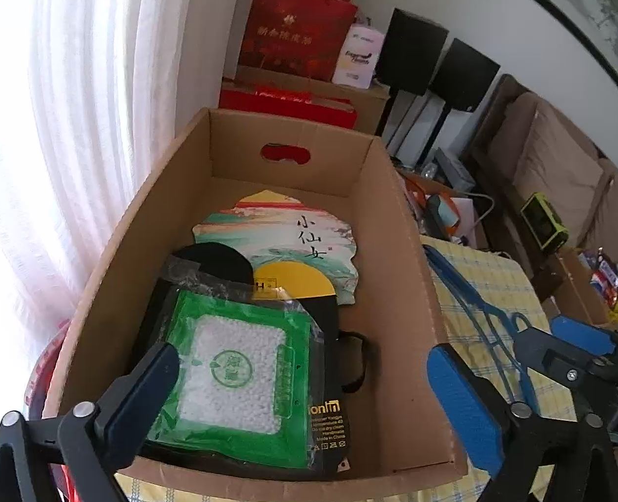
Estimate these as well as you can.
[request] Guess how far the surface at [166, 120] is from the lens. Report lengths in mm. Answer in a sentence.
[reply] It's 281mm away.
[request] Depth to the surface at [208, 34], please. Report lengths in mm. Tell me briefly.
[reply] Looks like 327mm.
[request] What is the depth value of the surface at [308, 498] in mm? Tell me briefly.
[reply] About 109mm from the camera.
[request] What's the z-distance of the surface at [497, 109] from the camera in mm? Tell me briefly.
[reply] Close to 929mm.
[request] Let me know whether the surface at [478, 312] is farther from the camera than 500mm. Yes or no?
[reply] no
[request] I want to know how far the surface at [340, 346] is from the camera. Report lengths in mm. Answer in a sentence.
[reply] I'd say 275mm.
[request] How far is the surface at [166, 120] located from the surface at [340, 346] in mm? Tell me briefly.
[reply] Roughly 296mm in a straight line.
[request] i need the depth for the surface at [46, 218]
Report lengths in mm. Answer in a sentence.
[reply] The camera is 258mm from the surface at [46, 218].
